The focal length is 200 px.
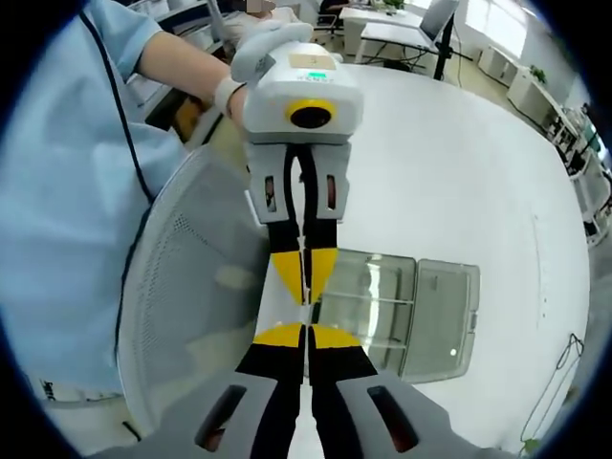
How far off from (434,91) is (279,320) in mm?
697

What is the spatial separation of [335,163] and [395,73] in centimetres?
59.7

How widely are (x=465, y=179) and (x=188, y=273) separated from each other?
49.2cm

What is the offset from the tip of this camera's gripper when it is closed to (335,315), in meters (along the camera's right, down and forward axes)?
(0.034, 0.046, 0.126)

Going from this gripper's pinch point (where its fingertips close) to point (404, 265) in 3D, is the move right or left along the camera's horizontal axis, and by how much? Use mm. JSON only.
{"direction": "right", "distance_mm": 118}

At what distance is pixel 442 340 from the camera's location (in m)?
0.196

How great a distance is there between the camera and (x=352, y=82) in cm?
8.0

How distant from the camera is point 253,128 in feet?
0.362

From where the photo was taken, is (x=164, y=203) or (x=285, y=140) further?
(x=164, y=203)

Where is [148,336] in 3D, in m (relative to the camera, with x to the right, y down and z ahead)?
(-0.191, 0.124, 0.164)

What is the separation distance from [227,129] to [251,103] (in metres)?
1.783

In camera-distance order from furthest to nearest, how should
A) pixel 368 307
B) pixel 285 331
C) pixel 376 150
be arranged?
pixel 376 150
pixel 368 307
pixel 285 331

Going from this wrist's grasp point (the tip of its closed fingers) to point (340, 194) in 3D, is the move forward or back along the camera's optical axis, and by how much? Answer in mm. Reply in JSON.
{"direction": "forward", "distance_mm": 24}

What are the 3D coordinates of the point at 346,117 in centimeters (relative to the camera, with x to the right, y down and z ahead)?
(2.2, -6.5, 9.8)

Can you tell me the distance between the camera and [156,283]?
7.28 inches

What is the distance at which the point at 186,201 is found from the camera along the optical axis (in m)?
0.205

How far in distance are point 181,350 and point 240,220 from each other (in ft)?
0.680

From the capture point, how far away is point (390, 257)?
22.6cm

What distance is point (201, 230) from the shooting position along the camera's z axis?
23.7cm

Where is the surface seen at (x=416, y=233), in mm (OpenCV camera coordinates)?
(165, 0, 274)

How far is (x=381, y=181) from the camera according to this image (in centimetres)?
31.1

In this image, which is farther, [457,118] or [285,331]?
[457,118]

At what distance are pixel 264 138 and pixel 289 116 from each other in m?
0.035

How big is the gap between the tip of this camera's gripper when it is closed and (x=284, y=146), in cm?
12.7

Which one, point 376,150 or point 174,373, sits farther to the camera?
point 376,150

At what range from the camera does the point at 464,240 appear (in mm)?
257

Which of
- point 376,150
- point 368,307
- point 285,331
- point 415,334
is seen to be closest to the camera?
point 285,331
